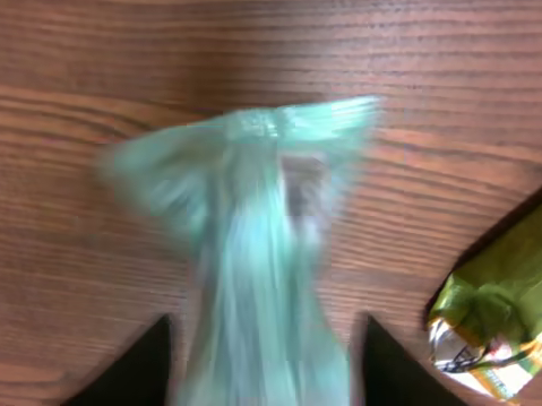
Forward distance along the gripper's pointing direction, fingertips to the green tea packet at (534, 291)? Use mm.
58 mm.
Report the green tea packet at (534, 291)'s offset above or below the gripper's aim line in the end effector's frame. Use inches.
Down 1.4 in.
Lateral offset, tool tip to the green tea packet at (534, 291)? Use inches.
Right 4.8 in.
